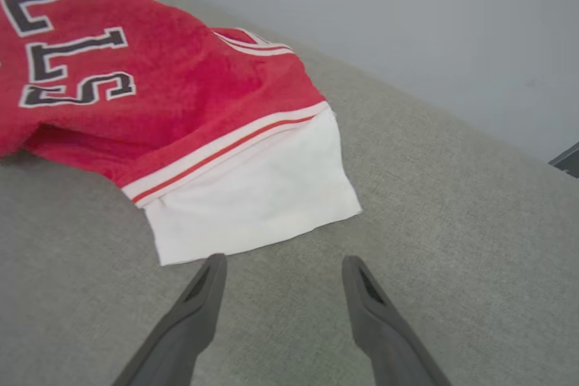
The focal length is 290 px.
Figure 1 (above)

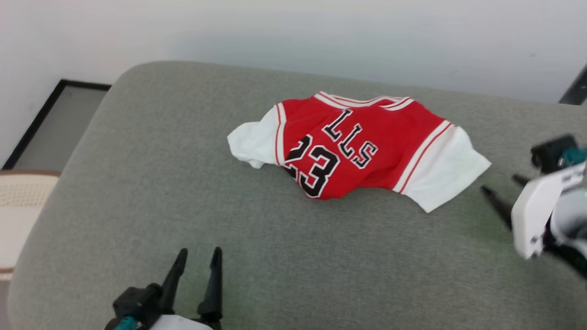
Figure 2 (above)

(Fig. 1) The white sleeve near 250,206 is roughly 3 inches across.
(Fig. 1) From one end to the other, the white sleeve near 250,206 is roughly 6 inches.
